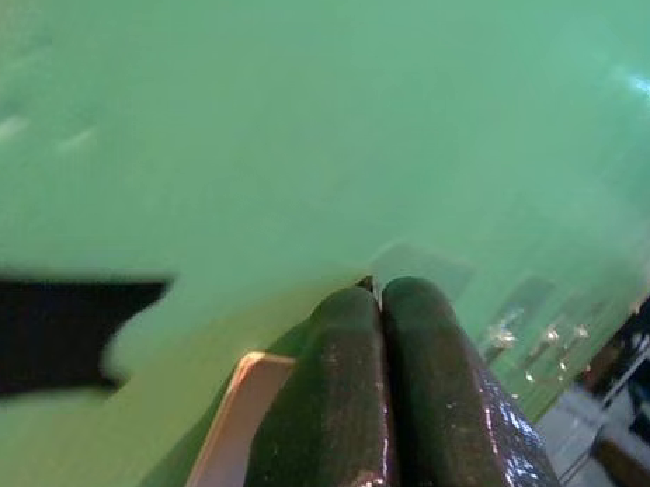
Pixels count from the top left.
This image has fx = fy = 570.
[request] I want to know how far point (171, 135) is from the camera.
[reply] About 0.069 metres from the camera.
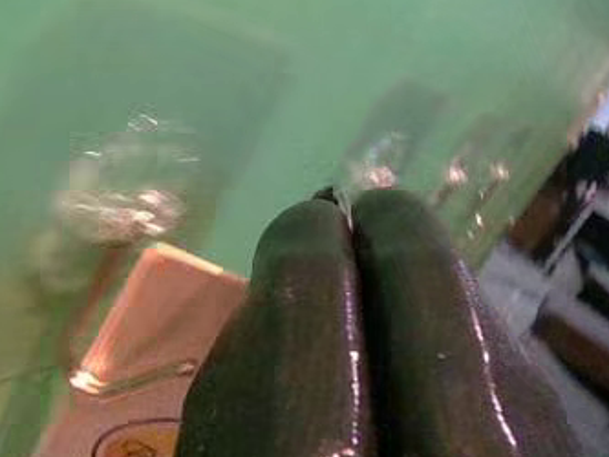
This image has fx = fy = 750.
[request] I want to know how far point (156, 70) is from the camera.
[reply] About 0.093 metres from the camera.
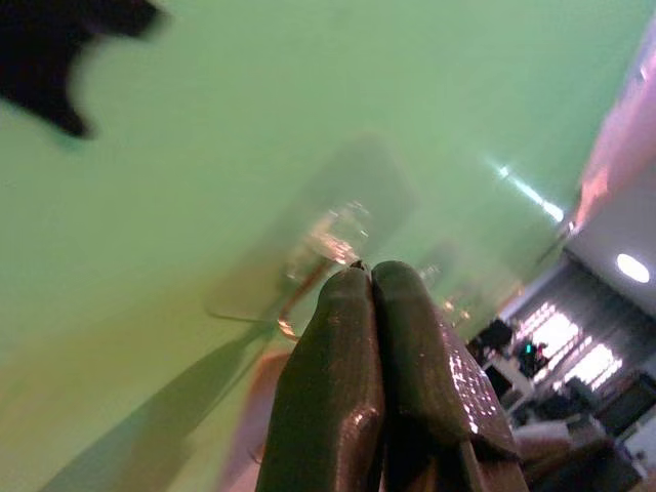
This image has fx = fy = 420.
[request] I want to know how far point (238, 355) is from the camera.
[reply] About 0.111 metres from the camera.
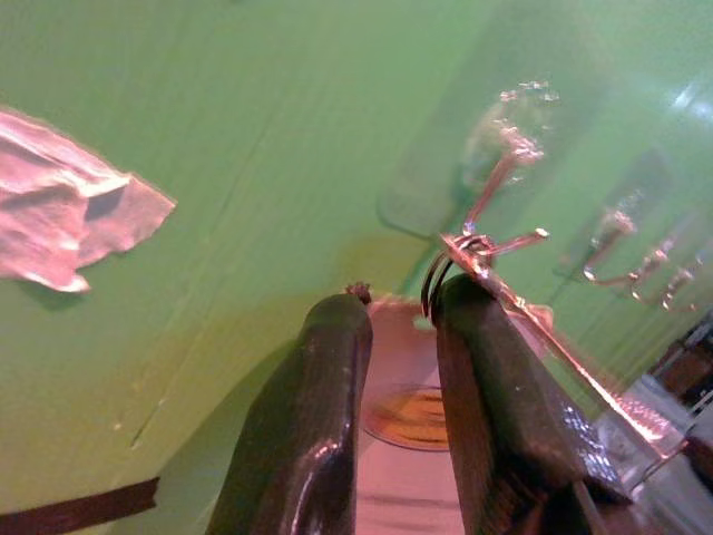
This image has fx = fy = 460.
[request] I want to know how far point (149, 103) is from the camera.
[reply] About 0.068 metres from the camera.
